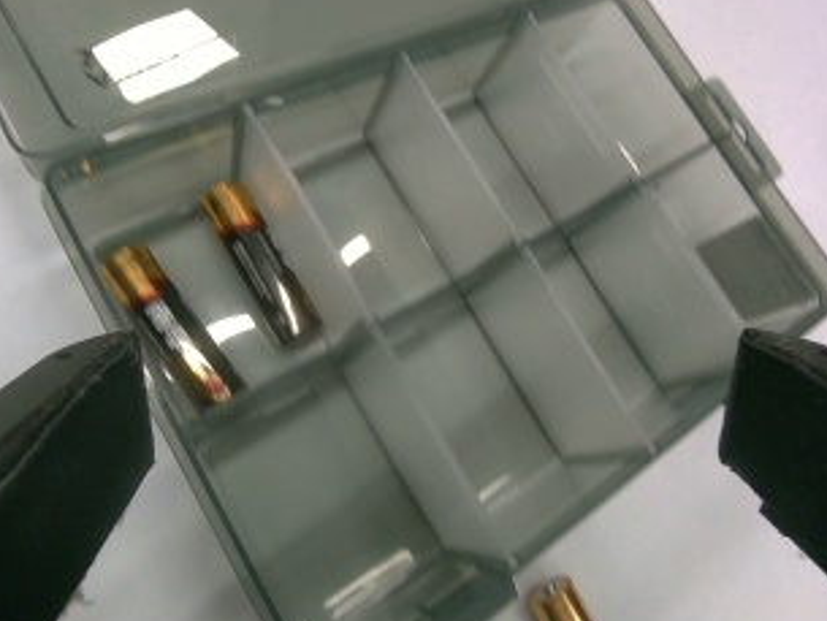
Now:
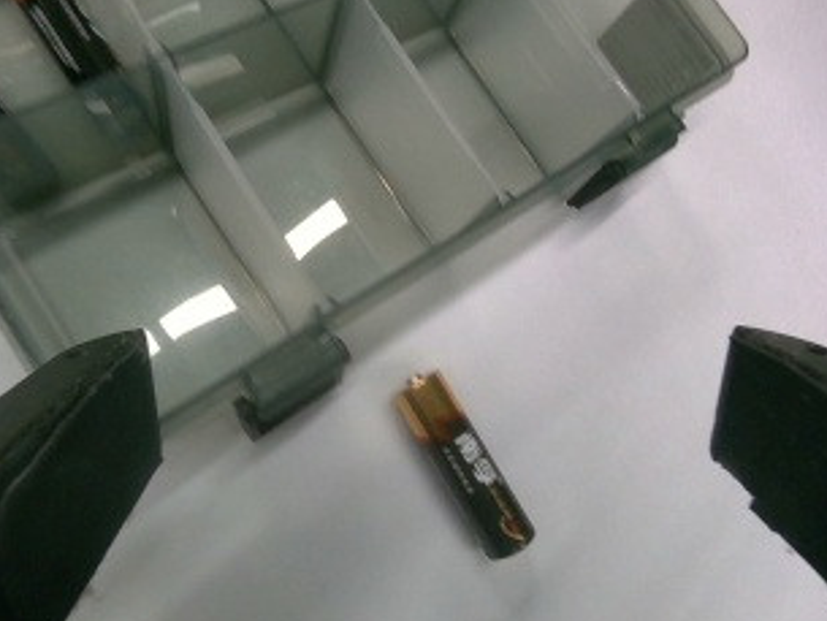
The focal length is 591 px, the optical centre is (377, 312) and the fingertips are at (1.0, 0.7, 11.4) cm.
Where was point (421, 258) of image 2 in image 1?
[574, 506]
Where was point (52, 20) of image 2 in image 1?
[251, 253]
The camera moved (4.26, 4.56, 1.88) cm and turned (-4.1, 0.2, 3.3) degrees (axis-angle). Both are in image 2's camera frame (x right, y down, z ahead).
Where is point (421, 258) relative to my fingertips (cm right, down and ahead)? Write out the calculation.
In image 1: (574, 506)
Lens distortion: small
Corrected for the turn = (574, 506) rotated by (4.1, -0.2, -3.3) degrees = (577, 449)
Shift in y = 449 - 258 = 191 px
Pixels from centre = 449 - 312 = 137 px
Depth = (focal length * move down - pixels from centre * move ahead) / shift = (591 * 4.56 - 137 * 1.88) / 191 = (2694.96 - 257.56) / 191 = 2437.4 / 191 = 12.8 cm
Right of the camera = (x - centre x) * depth / focal length = (421 - 377) * 12.8 / 591 = 1.0 cm
Down from the camera = (y - centre y) * depth / focal length = (258 - 312) * 12.8 / 591 = -1.2 cm
Offset = (right, down, depth) - fingertips = (1.0, -1.2, 12.8) - (1.0, 0.7, 11.4) = (0.0, -1.9, 1.4) cm
Between the fingers? no
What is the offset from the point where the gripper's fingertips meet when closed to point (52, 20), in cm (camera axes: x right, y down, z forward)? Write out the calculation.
In image 1: (251, 253)
Lens distortion: small
Corrected for the turn = (251, 253) rotated by (4.1, -0.2, -3.3) degrees = (243, 217)
Shift in y = 217 - 20 = 197 px
Pixels from centre = 217 - 312 = -95 px
Depth = (focal length * move down - pixels from centre * move ahead) / shift = (591 * 4.56 - (-95) * 1.88) / 197 = (2694.96 - (-178.6)) / 197 = 2873.56 / 197 = 14.6 cm
Right of the camera = (x - centre x) * depth / focal length = (52 - 377) * 14.6 / 591 = -8.0 cm
Down from the camera = (y - centre y) * depth / focal length = (20 - 312) * 14.6 / 591 = -7.2 cm
Offset = (right, down, depth) - fingertips = (-8.0, -7.2, 14.6) - (1.0, 0.7, 11.4) = (-9.0, -7.9, 3.2) cm
Between the fingers? no
